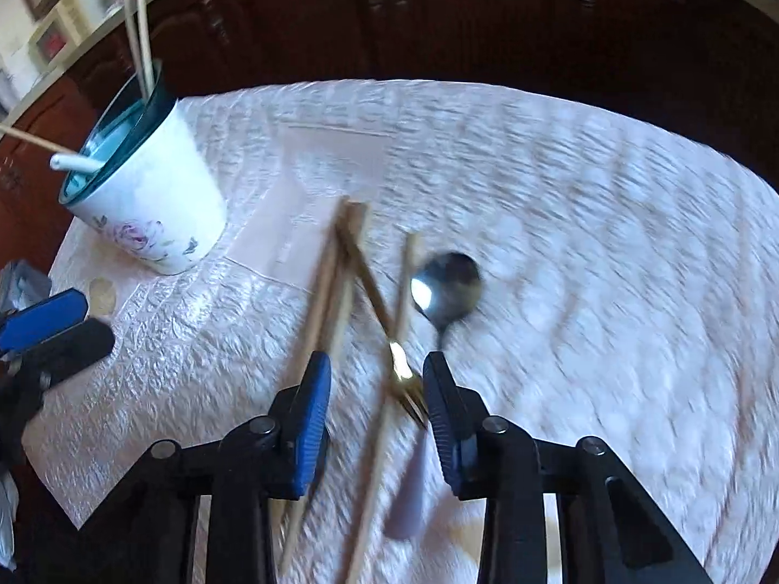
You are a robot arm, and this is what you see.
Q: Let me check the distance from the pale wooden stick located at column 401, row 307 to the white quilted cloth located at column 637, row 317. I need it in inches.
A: About 5.7 inches.
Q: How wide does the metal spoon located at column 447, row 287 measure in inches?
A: About 1.4 inches.
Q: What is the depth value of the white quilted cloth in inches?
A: About 5.9 inches.
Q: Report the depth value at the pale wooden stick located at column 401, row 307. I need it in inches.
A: About 7.5 inches.
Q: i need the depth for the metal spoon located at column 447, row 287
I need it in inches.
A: About 7.1 inches.
